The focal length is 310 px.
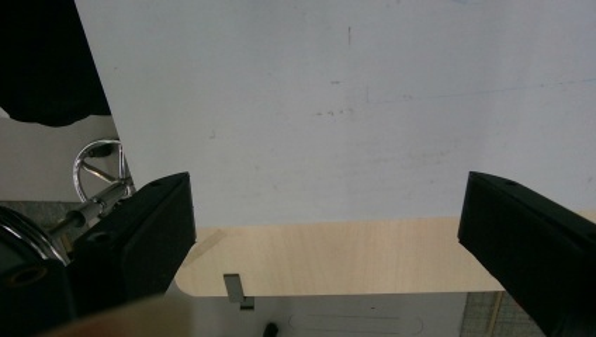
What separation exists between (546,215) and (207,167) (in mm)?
285

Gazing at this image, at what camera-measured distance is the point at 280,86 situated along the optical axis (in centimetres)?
27.6

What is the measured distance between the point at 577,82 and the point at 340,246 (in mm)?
267

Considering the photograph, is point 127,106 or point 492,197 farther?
point 127,106

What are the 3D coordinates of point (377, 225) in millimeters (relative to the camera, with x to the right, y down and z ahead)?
(90, 64, 344)

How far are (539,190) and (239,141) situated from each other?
29.4 cm

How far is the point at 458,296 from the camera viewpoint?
1198 millimetres

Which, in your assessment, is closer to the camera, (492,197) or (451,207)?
(492,197)

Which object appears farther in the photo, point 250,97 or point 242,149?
point 242,149

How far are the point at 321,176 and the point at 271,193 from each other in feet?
0.179

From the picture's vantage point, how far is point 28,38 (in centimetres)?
35.3

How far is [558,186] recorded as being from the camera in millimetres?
289

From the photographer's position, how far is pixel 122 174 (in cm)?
97.6

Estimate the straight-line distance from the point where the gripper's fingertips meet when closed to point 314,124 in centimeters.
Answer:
18.1

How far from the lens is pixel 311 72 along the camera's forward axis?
269 mm

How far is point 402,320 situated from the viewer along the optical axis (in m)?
1.272

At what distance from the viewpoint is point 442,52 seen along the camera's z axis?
254 mm

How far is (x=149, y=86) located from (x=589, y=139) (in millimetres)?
403

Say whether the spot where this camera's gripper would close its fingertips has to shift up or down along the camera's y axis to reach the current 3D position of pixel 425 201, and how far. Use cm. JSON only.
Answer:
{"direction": "down", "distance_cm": 2.7}

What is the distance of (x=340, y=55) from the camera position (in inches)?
10.31

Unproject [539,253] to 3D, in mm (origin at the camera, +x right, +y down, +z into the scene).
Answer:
(56, 20, 70)

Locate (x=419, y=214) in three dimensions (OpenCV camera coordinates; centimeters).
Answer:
(12.5, 4.7, 31.3)

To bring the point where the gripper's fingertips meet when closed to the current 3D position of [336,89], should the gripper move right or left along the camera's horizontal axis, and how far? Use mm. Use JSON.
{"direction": "right", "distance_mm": 26}

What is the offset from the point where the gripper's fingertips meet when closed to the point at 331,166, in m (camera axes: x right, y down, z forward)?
(0.024, -0.008, 0.189)

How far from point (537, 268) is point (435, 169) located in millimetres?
236

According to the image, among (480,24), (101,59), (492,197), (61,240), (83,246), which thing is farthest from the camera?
(61,240)

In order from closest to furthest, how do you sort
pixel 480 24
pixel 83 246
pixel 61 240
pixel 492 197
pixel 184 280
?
pixel 83 246, pixel 492 197, pixel 480 24, pixel 184 280, pixel 61 240
